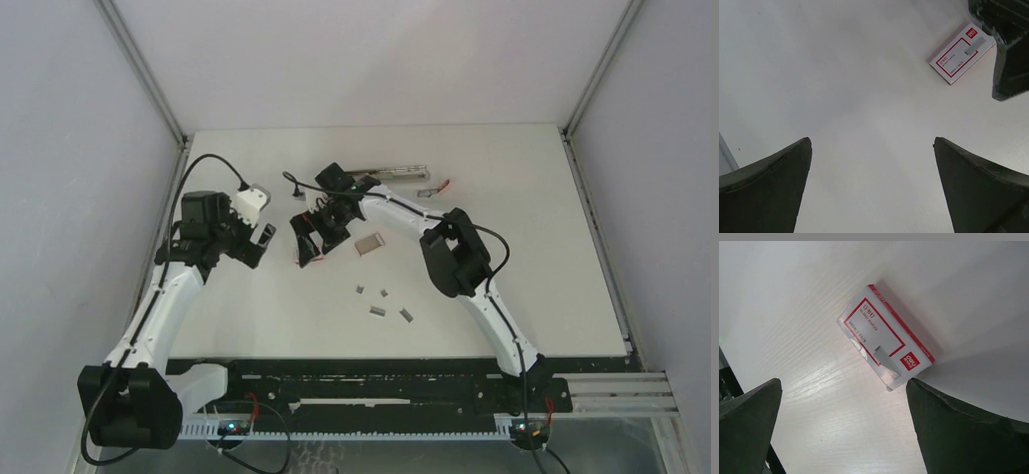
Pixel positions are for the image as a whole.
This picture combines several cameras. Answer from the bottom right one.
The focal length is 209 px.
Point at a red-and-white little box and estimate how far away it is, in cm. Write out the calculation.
Position in the image: (885, 343)
Edges: (853, 299), (913, 376)
Size in pixels = sqrt((913 - 853)^2 + (376 - 299)^2) = 98 px
Physical size: about 6.9 cm
Distance from the camera = focal length * physical size / size in pixels = 209 * 6.9 / 98 = 14.7 cm
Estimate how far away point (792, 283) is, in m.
0.195
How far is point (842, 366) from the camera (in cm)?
19.0
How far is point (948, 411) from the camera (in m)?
0.090
